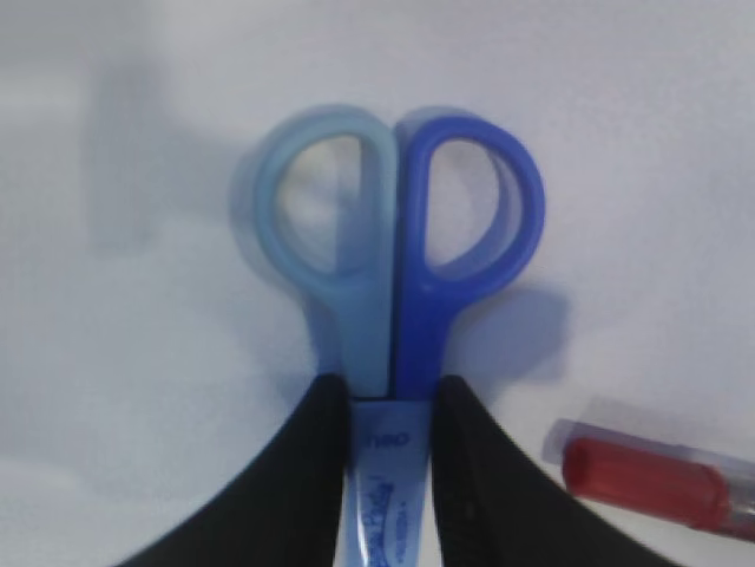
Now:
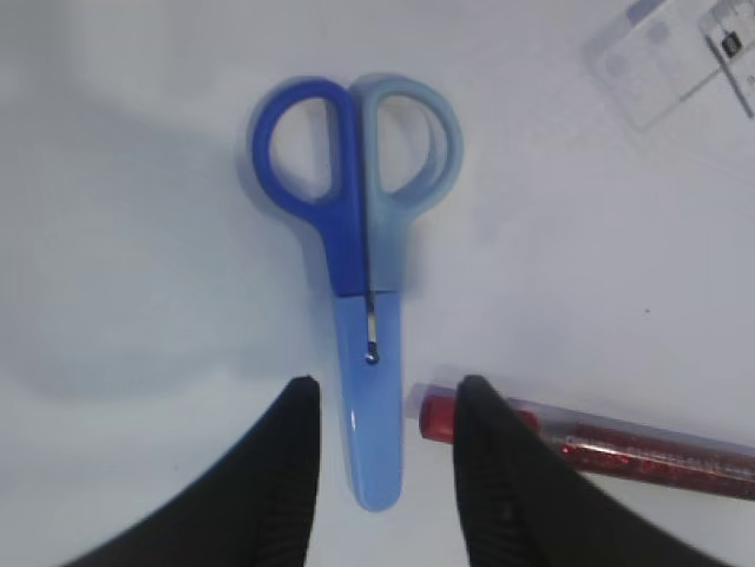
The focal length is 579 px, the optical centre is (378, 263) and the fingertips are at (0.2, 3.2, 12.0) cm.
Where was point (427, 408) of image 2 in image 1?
[578, 455]
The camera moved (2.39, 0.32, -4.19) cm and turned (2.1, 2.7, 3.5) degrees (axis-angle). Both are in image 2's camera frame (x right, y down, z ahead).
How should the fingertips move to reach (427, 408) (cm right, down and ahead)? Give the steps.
In image 1: (578, 455)
Lens distortion: small
With the camera's turn undone = (578, 455) rotated by (-2.1, -2.7, -3.5) degrees = (562, 464)
Disparity in x = 562 - 427 = 135 px
Pixels from centre = 562 - 378 = 184 px
Depth = (focal length * move right - pixels from centre * move ahead) / disparity = (579 * 2.39 - 184 * (-4.19)) / 135 = (1383.81 - (-770.96)) / 135 = 2154.77 / 135 = 16.0 cm
Right of the camera = (x - centre x) * depth / focal length = (427 - 378) * 16.0 / 579 = 1.4 cm
Down from the camera = (y - centre y) * depth / focal length = (408 - 263) * 16.0 / 579 = 4.0 cm
From the fingertips = (right, down, depth) - fingertips = (1.4, 4.0, 16.0) - (0.2, 3.2, 12.0) = (1.2, 0.8, 4.0) cm
Is that point where the fingertips would close? no
